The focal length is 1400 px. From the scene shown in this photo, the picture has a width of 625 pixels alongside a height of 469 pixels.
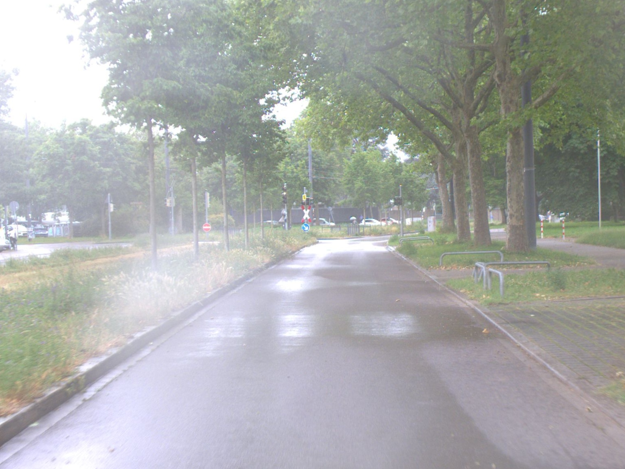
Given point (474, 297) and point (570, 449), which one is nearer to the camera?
point (570, 449)

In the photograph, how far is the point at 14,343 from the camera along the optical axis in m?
13.2

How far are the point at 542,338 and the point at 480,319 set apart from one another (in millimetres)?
2971

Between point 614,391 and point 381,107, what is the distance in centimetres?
4921

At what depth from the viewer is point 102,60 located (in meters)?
24.3

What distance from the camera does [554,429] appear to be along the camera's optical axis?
10006 millimetres

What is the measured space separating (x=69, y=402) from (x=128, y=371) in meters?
2.31

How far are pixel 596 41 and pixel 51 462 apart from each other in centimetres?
2700

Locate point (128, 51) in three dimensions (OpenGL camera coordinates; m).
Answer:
(-3.17, 3.13, -24.13)

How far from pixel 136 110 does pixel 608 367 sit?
1161cm

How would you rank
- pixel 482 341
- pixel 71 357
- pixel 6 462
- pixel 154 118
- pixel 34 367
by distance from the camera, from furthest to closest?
1. pixel 154 118
2. pixel 482 341
3. pixel 71 357
4. pixel 34 367
5. pixel 6 462

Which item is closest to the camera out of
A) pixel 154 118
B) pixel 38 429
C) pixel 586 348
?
pixel 38 429

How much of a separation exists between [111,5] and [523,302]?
28.7ft

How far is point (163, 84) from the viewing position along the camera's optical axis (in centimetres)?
2356

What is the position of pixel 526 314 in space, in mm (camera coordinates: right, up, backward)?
(2953, -1098, -19255)

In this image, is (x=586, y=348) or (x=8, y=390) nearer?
(x=8, y=390)

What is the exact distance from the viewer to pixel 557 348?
15.3 m

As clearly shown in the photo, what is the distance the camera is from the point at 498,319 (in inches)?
755

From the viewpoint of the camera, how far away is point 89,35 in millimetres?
23646

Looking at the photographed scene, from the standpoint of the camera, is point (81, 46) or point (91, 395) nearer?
point (91, 395)

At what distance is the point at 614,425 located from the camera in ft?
33.4

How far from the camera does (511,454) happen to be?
890 centimetres

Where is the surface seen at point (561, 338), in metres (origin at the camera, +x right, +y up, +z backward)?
(2.86, -1.19, -16.03)
